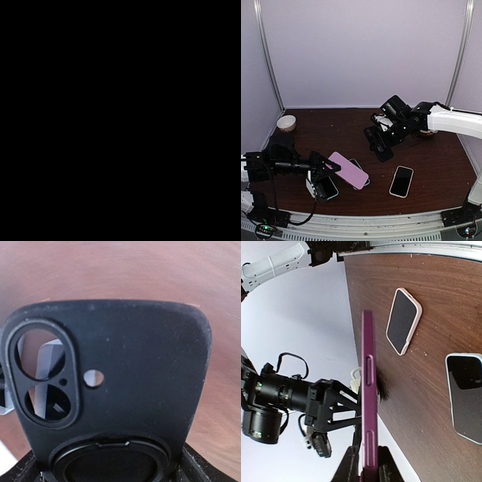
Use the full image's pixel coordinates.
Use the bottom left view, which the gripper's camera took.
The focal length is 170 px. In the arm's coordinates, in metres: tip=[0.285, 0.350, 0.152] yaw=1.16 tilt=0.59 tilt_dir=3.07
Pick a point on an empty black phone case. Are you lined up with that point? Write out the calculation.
Empty black phone case: pixel (136, 376)
Spot straight below the gripper: (111, 451)
Error right in the image ≈ 0.018 m
Error up in the image ≈ 0.043 m
Image right, in the arm's axes = (cos(yaw), sin(yaw)) = (cos(1.16), sin(1.16)) = (0.399, 0.917)
Image up, in the arm's axes = (-sin(yaw), cos(yaw)) = (-0.917, 0.399)
Move = error right * image right + error up * image up = 0.018 * (0.399, 0.917) + 0.043 * (-0.917, 0.399) = (-0.032, 0.034) m
Goal = tip + move = (0.285, 0.350) + (-0.032, 0.034) = (0.253, 0.384) m
Length of the move = sqrt((-0.032)^2 + 0.034^2) = 0.047 m
Lined up (within 0.02 m)? 0.047 >= 0.02, so no
